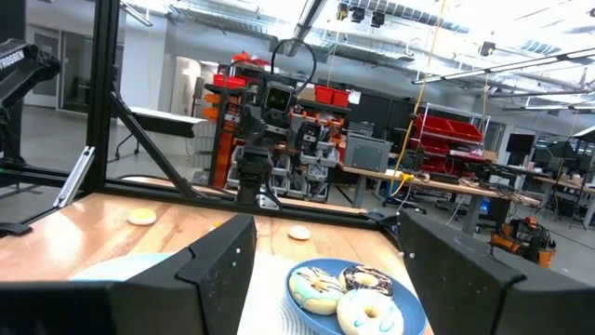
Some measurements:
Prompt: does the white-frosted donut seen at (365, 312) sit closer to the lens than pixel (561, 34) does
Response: yes

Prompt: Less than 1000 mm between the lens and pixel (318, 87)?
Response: no

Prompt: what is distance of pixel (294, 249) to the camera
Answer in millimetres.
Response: roughly 598 mm

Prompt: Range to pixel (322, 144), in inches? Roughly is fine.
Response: roughly 95 in

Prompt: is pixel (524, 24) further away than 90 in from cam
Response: yes

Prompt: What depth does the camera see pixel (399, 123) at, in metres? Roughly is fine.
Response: roughly 4.40 m

